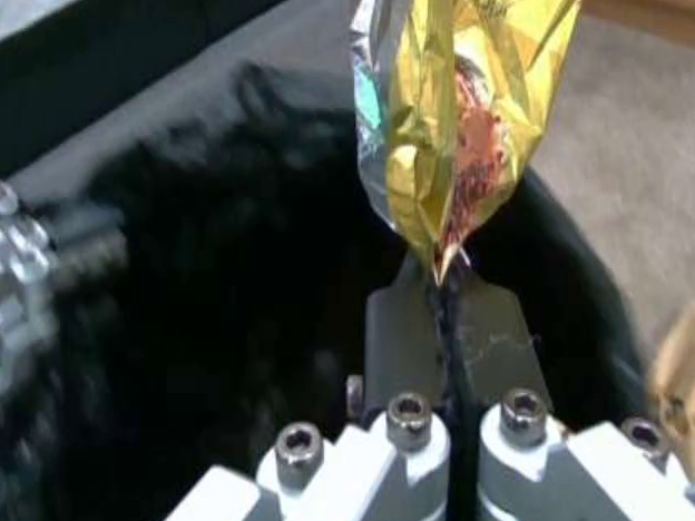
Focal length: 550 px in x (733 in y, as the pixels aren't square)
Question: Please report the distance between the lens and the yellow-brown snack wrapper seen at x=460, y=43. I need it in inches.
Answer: That's 4.6 inches.

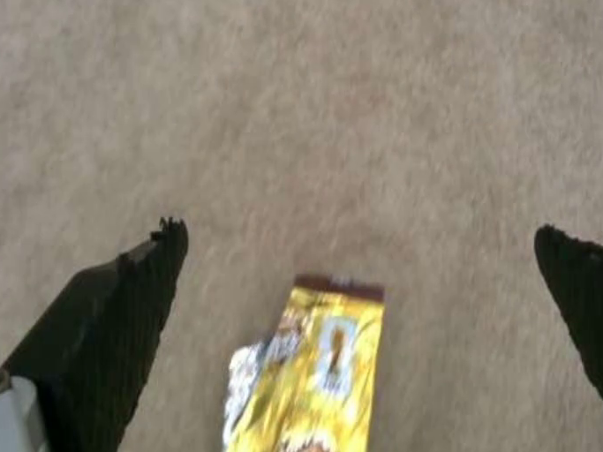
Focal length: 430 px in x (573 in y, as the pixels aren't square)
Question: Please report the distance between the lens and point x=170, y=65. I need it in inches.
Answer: That's 11.2 inches.

